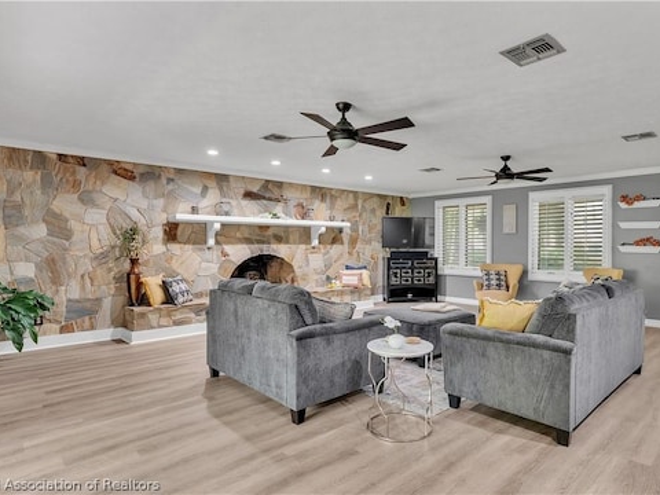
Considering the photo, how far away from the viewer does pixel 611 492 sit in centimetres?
217

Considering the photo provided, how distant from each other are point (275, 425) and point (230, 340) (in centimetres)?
105

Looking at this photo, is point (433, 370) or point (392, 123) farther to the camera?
point (433, 370)

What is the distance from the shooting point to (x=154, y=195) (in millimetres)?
6490

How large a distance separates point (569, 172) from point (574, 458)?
5471mm

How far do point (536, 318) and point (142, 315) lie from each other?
4824 millimetres

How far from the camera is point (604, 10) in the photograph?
2132mm

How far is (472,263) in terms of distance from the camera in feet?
29.2

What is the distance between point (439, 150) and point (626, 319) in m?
2.87

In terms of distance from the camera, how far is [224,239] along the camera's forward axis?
7214 mm

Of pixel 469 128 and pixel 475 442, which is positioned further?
pixel 469 128

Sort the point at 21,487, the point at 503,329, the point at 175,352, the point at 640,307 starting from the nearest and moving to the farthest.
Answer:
the point at 21,487, the point at 503,329, the point at 640,307, the point at 175,352

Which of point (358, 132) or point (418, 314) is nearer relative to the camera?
point (358, 132)

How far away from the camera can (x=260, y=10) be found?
7.63 feet

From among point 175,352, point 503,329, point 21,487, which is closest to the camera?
point 21,487

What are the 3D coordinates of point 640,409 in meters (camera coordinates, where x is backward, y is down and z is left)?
(-3.23, 1.27, -2.43)

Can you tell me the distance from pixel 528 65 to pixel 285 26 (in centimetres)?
162

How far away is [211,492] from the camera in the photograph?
234cm

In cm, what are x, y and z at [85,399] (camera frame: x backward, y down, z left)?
(-380, 125, 199)

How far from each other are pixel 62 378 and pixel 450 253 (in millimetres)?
7190

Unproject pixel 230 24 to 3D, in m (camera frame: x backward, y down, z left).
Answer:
(-2.49, -1.24, 0.54)

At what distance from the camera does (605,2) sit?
81.1 inches

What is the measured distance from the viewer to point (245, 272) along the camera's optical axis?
25.7 feet
